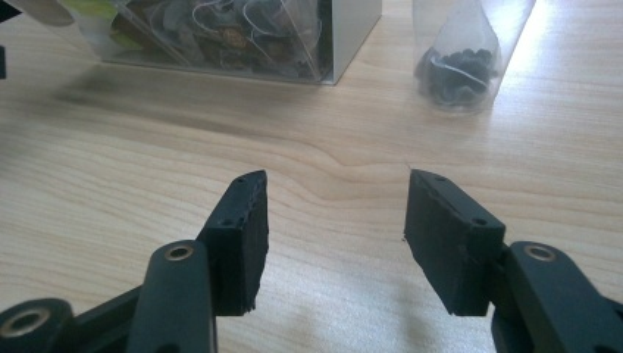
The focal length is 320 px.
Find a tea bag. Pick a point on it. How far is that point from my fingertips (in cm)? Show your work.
Where the fingertips would meet: pixel (336, 194), depth ≈ 11.2 cm
Tea bag: pixel (457, 69), depth ≈ 17.7 cm
Forward = object depth - fingertip depth = 17.7 - 11.2 = 6.5 cm
Right of the fingertips ≈ 7.3 cm
Down from the fingertips ≈ -6.6 cm
Straight-line distance = √(forward² + right² + down²) = √(6.5² + 7.3² + (-6.6)²) = 11.8 cm
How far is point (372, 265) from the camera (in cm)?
13.4
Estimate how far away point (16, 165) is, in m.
0.22
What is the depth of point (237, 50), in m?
0.22
